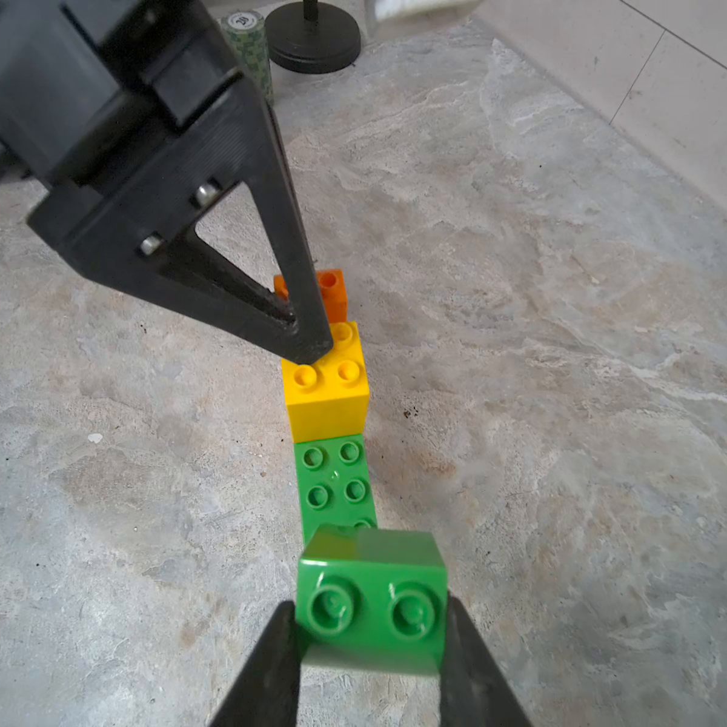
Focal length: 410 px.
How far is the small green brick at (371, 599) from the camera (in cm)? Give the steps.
Actual span ≈ 3.2 cm
Edges: (296, 593), (446, 605)
Apparent span = √((446 - 296)² + (605 - 593)²) = 150 px
Distance = focal length × actual span / apparent span = 410 × 3.2 / 150 = 8.7 cm
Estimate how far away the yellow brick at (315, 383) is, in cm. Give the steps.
Actual span ≈ 3.2 cm
Edges: (284, 388), (366, 375)
Apparent span = √((366 - 284)² + (388 - 375)²) = 83 px
Distance = focal length × actual span / apparent span = 410 × 3.2 / 83 = 15.8 cm
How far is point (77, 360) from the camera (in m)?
0.311
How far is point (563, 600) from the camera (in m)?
0.258
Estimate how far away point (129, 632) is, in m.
0.237
